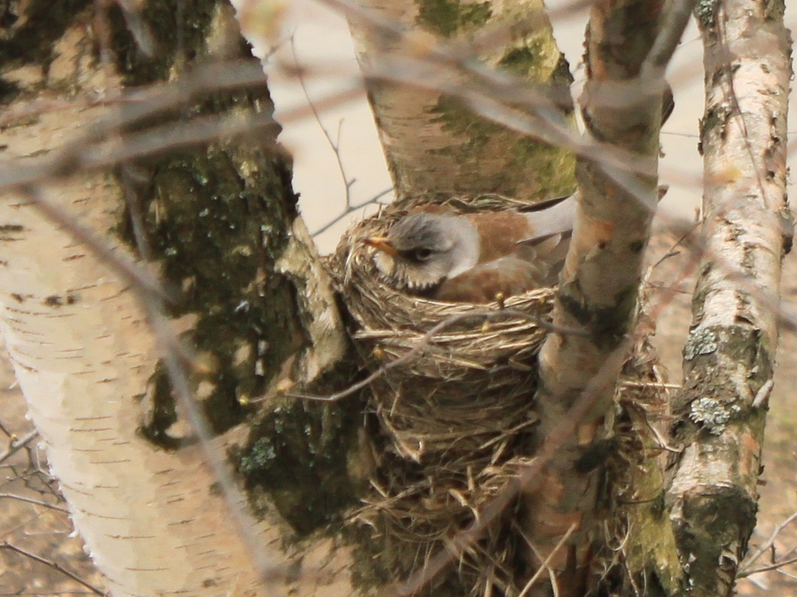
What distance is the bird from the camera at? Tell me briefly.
972 mm or so.
